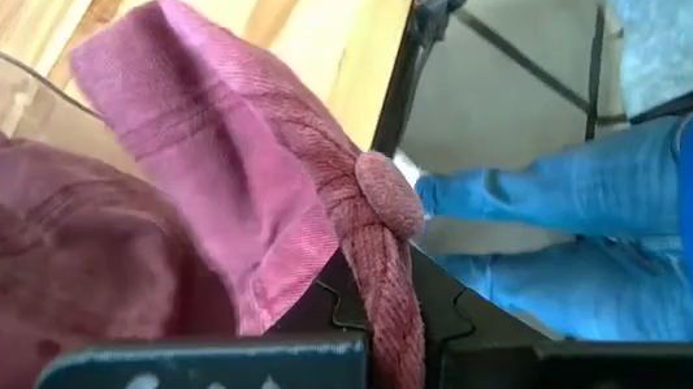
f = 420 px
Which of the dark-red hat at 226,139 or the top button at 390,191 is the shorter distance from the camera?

top button

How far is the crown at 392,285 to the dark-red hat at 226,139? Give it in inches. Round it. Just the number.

3

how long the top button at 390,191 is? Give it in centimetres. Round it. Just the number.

2

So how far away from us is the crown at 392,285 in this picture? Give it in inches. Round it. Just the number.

3

